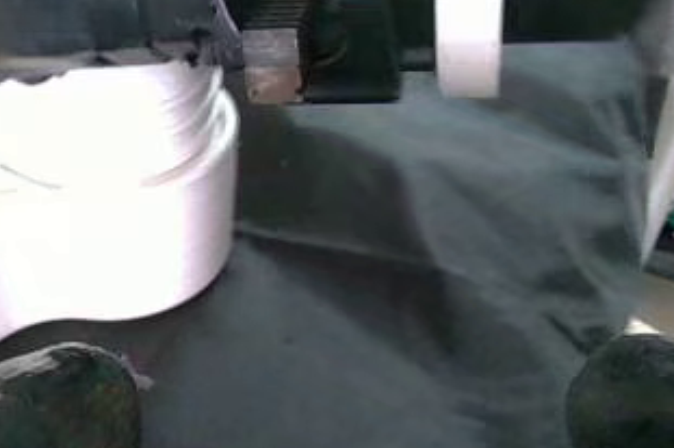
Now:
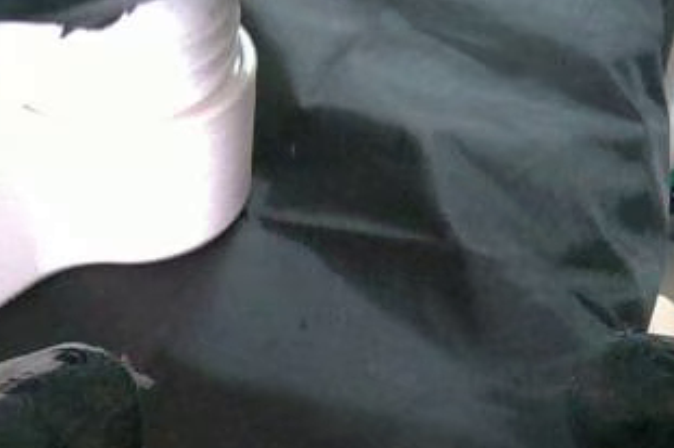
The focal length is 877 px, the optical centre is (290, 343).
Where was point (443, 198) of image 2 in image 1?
[426, 225]
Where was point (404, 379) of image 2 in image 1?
[382, 393]
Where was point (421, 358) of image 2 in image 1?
[400, 374]
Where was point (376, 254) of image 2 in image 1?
[360, 276]
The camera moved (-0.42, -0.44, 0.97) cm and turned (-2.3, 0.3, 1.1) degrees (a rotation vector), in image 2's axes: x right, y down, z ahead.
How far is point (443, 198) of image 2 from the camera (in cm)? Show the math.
Match in image 1: (426, 225)
Lens distortion: small
Without the rotation = (426, 225) rotated by (2.3, -0.3, -1.1) degrees = (420, 186)
Shift in x = 420 - 443 = -23 px
Pixels from centre = 420 - 290 = 130 px
Depth = (focal length · move right - pixels from centre · move ahead) / shift = (877 · (-0.42) - 130 · 0.97) / (-23) = (-368.34 - 126.1) / (-23) = -494.44 / (-23) = 21.5 cm
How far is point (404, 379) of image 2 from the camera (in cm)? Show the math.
Match in image 1: (382, 393)
Lens distortion: small
Without the rotation = (382, 393) rotated by (2.3, -0.3, -1.1) degrees = (378, 356)
Shift in x = 378 - 404 = -26 px
Pixels from centre = 378 - 290 = 88 px
Depth = (focal length · move right - pixels from centre · move ahead) / shift = (877 · (-0.42) - 88 · 0.97) / (-26) = (-368.34 - 85.36) / (-26) = -453.7 / (-26) = 17.4 cm
